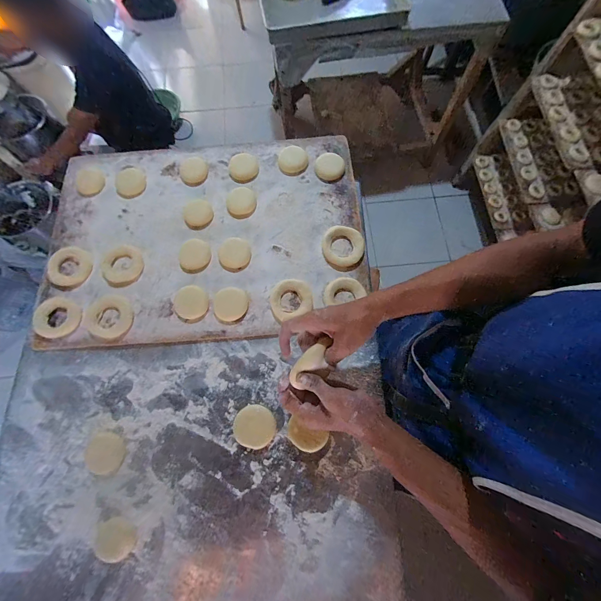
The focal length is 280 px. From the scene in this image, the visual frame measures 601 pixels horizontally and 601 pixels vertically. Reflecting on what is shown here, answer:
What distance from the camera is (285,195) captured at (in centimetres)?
57.1

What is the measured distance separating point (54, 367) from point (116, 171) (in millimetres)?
407

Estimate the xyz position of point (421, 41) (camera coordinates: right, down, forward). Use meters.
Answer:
(0.435, -0.930, 1.013)

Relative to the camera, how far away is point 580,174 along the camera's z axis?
0.958 metres

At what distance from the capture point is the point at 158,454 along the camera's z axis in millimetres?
456

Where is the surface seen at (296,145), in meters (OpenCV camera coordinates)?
(-0.009, -0.330, 0.601)

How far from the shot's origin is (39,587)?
1.350 ft

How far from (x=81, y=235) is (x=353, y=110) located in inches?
63.99

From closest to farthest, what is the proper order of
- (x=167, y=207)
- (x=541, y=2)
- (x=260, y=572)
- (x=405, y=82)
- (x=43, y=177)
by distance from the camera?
(x=260, y=572)
(x=167, y=207)
(x=541, y=2)
(x=43, y=177)
(x=405, y=82)

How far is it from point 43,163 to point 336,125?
158.4 centimetres

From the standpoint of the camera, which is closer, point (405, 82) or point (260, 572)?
point (260, 572)

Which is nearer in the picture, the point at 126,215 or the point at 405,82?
the point at 126,215

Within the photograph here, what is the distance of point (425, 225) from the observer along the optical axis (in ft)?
5.114

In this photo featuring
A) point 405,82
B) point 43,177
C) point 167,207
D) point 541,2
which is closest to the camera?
point 167,207

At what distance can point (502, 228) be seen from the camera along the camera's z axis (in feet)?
4.173

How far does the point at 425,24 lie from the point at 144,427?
4.935 feet

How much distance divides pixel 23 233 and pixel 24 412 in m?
1.225

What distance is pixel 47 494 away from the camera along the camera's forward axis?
44.3 cm

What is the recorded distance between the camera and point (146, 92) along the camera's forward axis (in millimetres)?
1576

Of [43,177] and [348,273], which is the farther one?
[43,177]

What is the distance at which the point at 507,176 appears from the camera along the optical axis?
1.331m

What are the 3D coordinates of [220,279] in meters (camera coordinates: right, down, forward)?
(-0.148, -0.038, 0.525)

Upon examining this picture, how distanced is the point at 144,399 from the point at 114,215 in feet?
1.224
